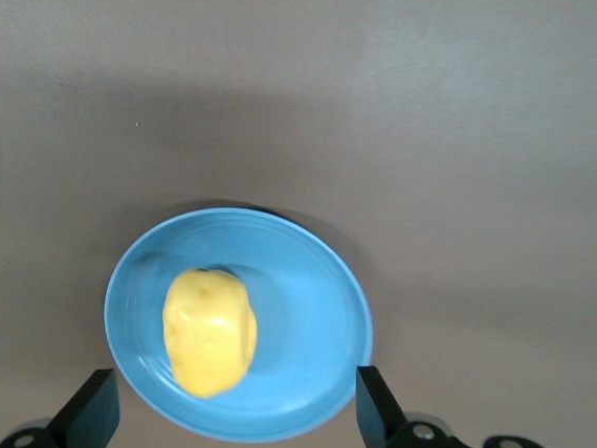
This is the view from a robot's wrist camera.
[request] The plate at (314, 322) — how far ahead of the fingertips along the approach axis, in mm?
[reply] I'd say 143 mm.
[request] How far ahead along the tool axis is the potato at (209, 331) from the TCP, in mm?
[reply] Roughly 101 mm ahead of the tips.
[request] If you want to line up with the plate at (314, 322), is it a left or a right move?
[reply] It's right for the plate at (314, 322).
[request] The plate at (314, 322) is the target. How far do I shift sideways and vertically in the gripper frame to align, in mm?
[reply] To line the gripper up with the plate at (314, 322) in its own frame, it should move 50 mm right and 28 mm down.
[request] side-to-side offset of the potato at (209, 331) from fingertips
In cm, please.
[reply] 2.4 cm left to line up with the potato at (209, 331).
